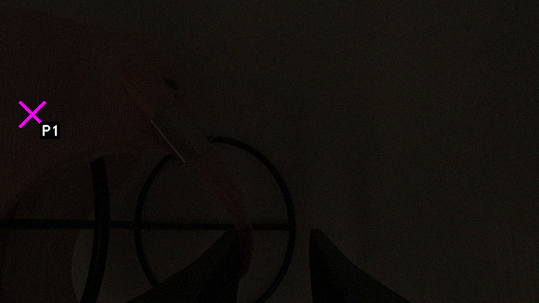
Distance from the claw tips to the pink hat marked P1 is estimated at 8.8 centimeters.
